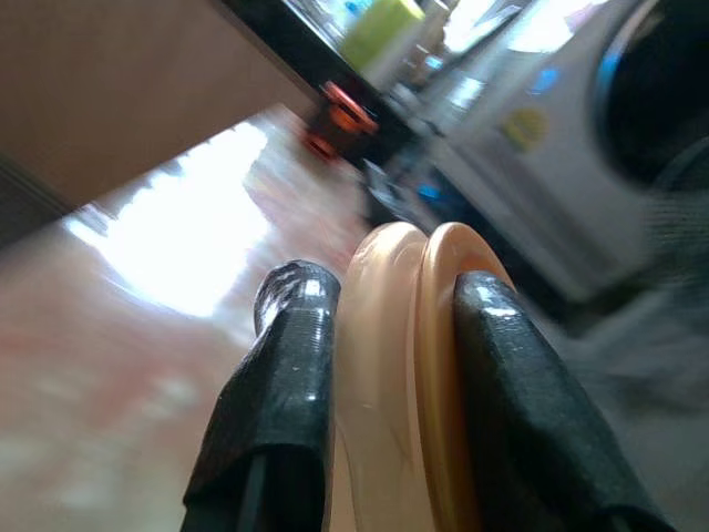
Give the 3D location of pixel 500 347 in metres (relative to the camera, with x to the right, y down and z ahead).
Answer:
(0.021, 0.012, 0.068)

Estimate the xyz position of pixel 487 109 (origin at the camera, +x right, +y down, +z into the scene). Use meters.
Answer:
(0.239, -0.301, 0.841)

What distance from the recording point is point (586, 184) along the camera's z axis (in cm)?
86.2

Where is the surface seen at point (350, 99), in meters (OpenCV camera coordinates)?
(-0.014, -0.237, 0.625)

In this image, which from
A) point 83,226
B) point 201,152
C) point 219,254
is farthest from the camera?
point 201,152

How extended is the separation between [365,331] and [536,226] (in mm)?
903

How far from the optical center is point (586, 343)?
83.1 cm

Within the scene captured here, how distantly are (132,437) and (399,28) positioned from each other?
93.6cm

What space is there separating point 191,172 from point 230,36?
0.72 meters

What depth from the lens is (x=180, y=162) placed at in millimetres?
358

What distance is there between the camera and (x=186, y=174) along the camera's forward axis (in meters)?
0.35

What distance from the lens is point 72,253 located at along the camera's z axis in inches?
8.41

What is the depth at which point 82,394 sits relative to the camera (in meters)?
0.17

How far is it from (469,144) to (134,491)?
0.81m

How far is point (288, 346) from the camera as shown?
0.07 m

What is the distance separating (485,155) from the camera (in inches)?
33.71

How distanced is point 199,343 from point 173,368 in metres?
0.03

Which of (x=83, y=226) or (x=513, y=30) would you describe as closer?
(x=83, y=226)

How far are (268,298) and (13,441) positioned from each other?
0.11 meters

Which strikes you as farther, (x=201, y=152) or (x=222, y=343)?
(x=201, y=152)

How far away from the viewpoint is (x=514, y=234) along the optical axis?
916mm

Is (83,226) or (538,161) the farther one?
(538,161)

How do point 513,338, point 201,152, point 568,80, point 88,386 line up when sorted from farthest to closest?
point 568,80
point 201,152
point 88,386
point 513,338
